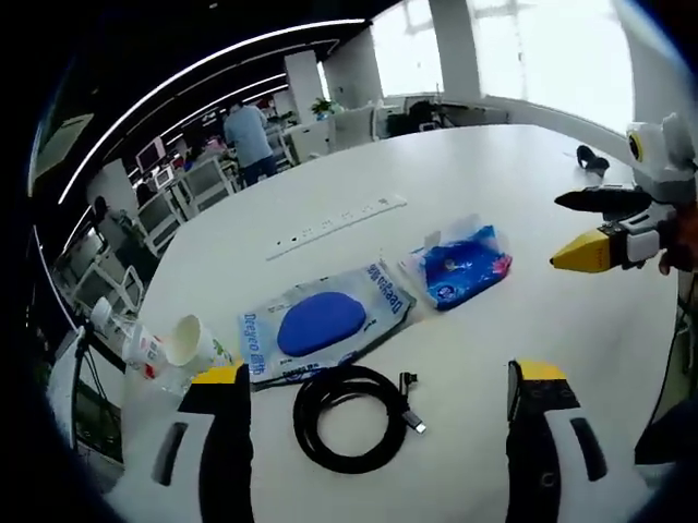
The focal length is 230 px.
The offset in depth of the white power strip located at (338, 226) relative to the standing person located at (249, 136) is -1.378 m.
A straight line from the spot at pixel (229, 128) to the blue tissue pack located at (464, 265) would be 2.506 m long.
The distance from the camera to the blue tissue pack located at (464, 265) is 0.286 m.
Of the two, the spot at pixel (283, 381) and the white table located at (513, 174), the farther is the white table located at (513, 174).
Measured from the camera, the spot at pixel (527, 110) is 1.459 m away.
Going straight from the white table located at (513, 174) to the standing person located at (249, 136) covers 2.342 m.
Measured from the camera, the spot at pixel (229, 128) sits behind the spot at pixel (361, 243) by 1.292 m.
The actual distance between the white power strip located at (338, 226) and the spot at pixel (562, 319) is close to 0.401 m.
